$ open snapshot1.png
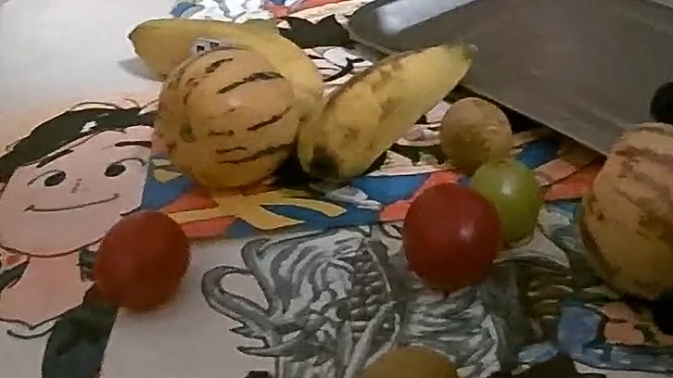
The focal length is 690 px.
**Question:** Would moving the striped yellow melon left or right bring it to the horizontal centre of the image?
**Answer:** Right

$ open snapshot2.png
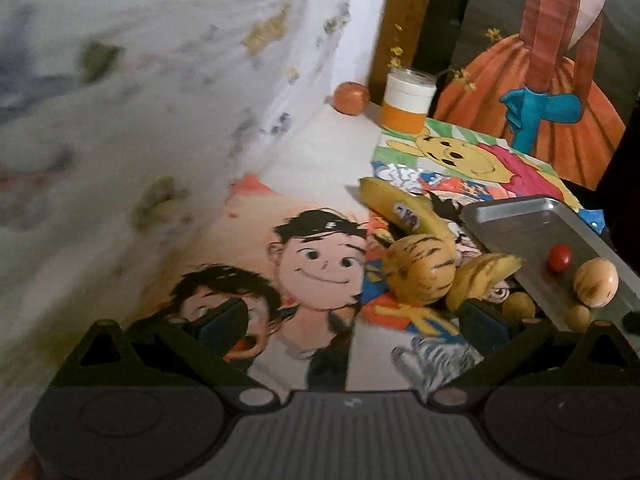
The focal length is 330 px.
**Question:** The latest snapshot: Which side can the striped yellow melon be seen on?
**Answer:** Right

